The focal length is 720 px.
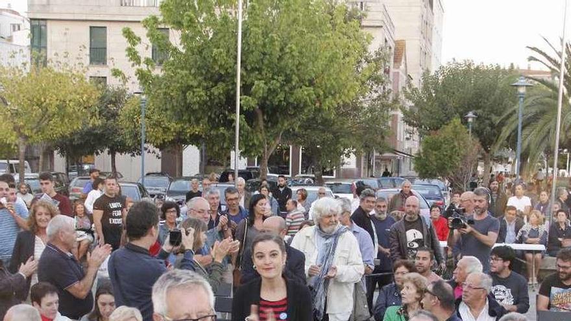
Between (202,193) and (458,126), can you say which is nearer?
(202,193)

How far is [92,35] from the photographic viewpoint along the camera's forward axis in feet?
150

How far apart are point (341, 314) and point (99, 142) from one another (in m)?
34.9

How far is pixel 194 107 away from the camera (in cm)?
2122

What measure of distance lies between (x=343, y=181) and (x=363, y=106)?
987cm

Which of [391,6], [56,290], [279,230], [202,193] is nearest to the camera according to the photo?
[56,290]

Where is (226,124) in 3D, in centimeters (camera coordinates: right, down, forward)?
(-184, -111, 2233)

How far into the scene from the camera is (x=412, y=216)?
864cm

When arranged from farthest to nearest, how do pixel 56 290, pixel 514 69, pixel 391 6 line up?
pixel 391 6, pixel 514 69, pixel 56 290

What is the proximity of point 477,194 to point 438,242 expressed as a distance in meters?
0.77

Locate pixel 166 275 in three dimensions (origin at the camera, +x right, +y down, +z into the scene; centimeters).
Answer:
(-54, 52, 327)

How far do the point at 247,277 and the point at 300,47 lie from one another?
52.6 ft

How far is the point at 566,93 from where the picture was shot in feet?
72.7

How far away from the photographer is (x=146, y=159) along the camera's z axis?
45000mm

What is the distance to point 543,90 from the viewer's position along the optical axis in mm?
24312

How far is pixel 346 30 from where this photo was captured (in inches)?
1005

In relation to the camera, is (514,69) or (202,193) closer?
(202,193)

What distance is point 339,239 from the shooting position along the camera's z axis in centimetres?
657

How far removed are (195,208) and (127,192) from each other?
40.5ft

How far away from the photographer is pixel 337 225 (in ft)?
21.7

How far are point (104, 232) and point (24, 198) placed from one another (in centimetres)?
411

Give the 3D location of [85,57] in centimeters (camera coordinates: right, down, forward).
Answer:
(-1248, -645, 4506)

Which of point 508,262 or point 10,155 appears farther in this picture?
point 10,155
